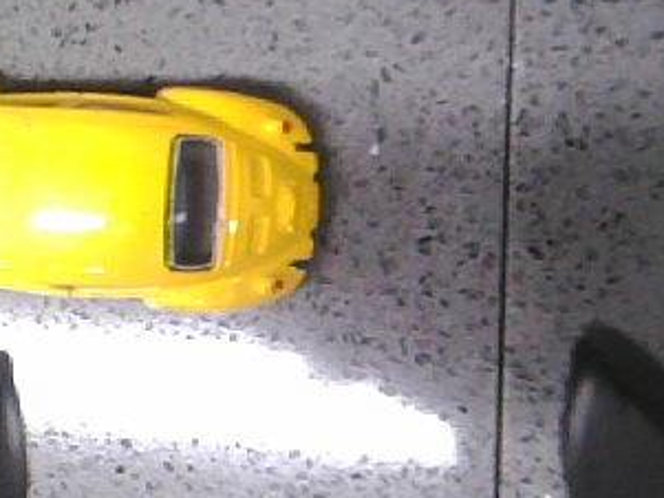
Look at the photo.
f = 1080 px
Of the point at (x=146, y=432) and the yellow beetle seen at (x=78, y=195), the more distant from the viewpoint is the point at (x=146, y=432).
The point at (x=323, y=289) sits 0.240 metres from the camera.
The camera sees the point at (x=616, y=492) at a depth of 0.103 metres.
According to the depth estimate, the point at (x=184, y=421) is 0.245 metres from the camera.
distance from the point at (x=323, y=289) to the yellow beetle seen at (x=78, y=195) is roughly 0.060 metres
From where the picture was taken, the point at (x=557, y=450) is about 0.235 metres away.
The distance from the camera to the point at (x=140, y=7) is 0.241 metres.
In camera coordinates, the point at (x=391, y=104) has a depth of 0.235 metres.
